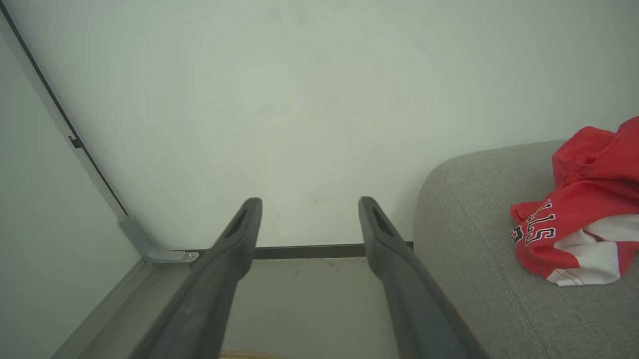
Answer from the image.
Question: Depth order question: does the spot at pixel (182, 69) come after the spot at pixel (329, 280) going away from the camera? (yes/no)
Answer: No.

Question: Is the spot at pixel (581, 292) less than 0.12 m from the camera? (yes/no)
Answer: No.

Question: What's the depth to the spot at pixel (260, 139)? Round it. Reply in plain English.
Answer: It's roughly 0.59 m from the lens.

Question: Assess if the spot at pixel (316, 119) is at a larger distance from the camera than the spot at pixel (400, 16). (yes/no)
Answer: Yes.

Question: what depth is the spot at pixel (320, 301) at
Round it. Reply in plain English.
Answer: 0.63 m, roughly.

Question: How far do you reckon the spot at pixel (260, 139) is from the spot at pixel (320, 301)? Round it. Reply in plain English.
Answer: Best guess: 0.44 m.

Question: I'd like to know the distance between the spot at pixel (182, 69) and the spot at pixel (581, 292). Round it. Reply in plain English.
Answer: They're about 0.72 m apart.

